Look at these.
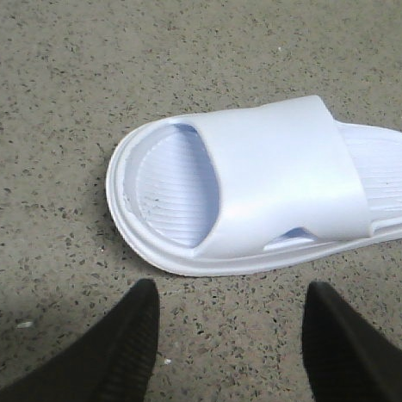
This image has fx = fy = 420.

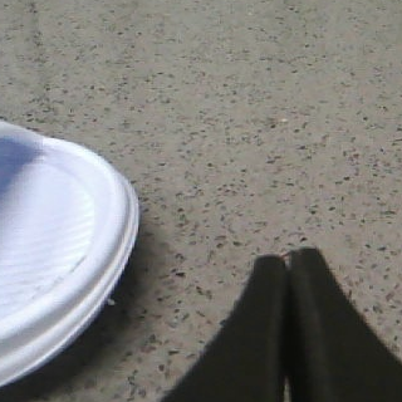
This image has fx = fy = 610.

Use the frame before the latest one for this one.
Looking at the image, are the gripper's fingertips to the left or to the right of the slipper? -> left
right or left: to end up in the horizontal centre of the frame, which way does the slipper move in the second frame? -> right
